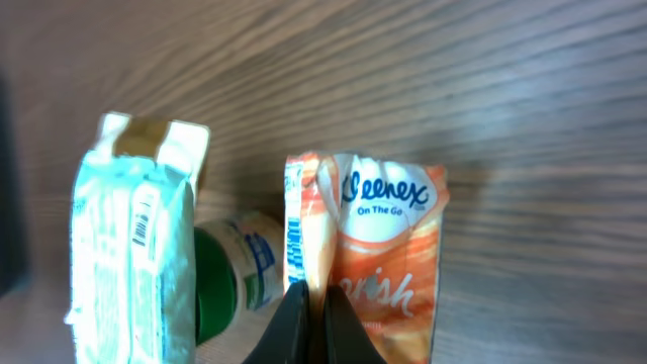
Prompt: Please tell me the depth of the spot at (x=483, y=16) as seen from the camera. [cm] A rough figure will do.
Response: The spot at (x=483, y=16) sits about 16 cm away.

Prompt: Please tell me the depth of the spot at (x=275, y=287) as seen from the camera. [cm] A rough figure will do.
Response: The spot at (x=275, y=287) sits about 21 cm away.

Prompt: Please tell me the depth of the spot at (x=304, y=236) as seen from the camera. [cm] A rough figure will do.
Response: The spot at (x=304, y=236) sits about 9 cm away.

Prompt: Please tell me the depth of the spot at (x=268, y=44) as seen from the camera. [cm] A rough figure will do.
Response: The spot at (x=268, y=44) sits about 23 cm away.

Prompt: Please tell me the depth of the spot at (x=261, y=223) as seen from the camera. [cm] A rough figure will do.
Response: The spot at (x=261, y=223) sits about 22 cm away.

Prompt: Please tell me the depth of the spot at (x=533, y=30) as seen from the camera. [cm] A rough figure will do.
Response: The spot at (x=533, y=30) sits about 15 cm away.

